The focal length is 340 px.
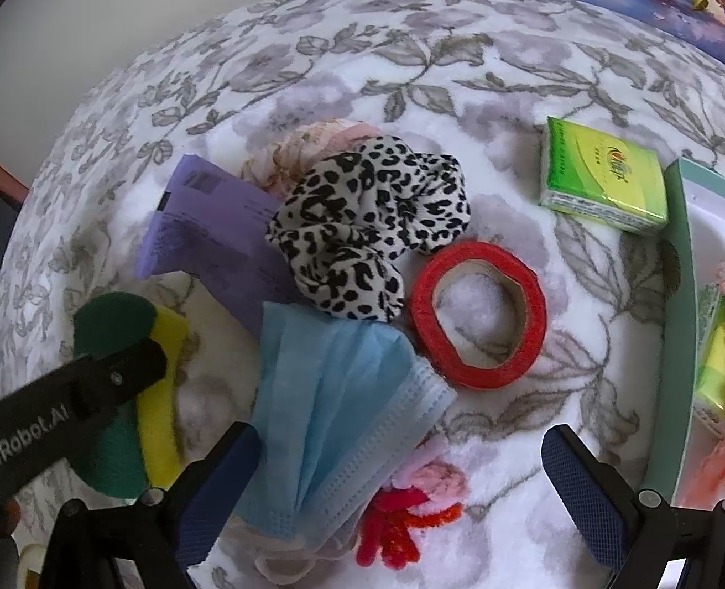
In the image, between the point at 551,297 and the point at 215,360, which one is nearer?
the point at 551,297

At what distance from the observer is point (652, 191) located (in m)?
0.11

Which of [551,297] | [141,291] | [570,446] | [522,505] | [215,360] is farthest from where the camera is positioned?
[141,291]

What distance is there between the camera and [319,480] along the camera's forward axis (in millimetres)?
101

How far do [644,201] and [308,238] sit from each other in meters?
0.14

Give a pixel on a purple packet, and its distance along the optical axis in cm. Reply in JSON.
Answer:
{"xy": [214, 234], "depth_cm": 12.1}

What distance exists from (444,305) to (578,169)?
0.09 metres

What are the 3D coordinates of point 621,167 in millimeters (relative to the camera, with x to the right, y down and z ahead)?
(116, -62, 114)

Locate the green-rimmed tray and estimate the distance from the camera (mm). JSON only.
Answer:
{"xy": [674, 322], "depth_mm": 101}

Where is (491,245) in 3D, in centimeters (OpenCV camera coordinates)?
(5.0, -2.0, 12.7)

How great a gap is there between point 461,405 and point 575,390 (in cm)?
4.9

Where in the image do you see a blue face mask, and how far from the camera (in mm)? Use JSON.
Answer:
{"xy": [331, 410], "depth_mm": 105}

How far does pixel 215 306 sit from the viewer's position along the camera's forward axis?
165 millimetres

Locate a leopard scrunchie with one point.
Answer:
(369, 228)

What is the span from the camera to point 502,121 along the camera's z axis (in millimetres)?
161

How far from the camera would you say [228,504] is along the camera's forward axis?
0.257 ft

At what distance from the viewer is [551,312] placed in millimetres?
127

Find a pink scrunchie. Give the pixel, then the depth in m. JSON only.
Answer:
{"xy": [309, 139], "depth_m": 0.144}

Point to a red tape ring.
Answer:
(479, 316)

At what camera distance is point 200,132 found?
0.721ft

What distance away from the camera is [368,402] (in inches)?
4.16

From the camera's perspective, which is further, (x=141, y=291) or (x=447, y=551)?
(x=141, y=291)

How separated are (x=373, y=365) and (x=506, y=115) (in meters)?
0.16
